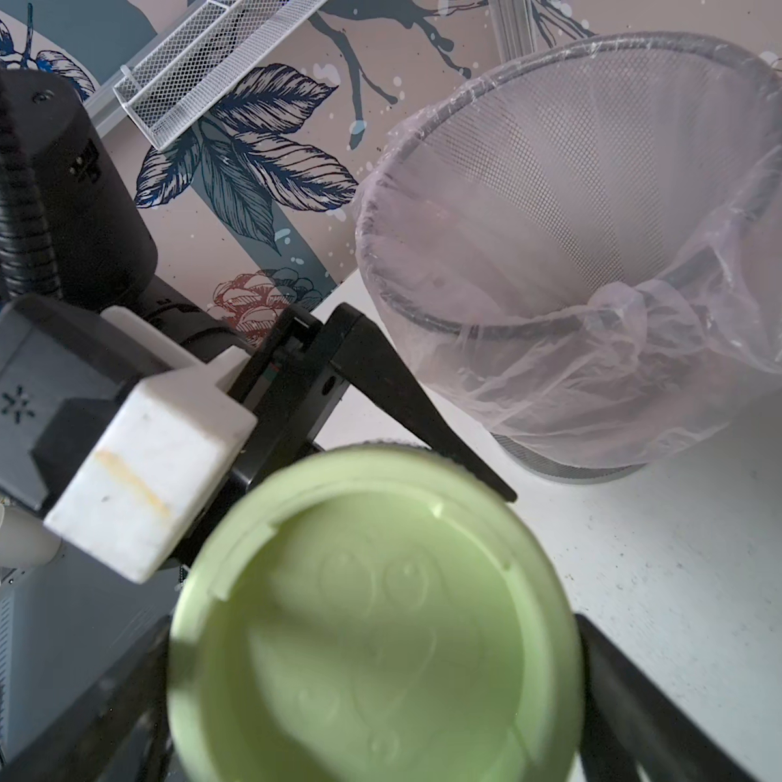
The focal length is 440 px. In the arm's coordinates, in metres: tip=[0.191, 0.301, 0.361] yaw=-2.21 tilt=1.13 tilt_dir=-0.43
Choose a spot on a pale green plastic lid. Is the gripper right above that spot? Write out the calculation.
Pale green plastic lid: pixel (376, 650)
Spot straight below the gripper: (370, 636)
Offset right in the image ≈ 0.002 m
Offset up in the image ≈ -0.002 m
Image right, in the arm's axes = (cos(yaw), sin(yaw)) = (cos(-2.21), sin(-2.21)) = (-0.597, -0.803)
Image up, in the arm's axes = (-sin(yaw), cos(yaw)) = (0.803, -0.597)
Move = offset right · image right + offset up · image up = 0.002 · (-0.597, -0.803) + (-0.002) · (0.803, -0.597) = (-0.003, 0.000) m
Goal = tip + move = (0.191, 0.301) + (-0.003, 0.000) = (0.188, 0.301) m
Distance to move = √((-0.003)² + 0.000²) = 0.003 m
Lined up (within 0.02 m)? 0.003 < 0.02, so yes
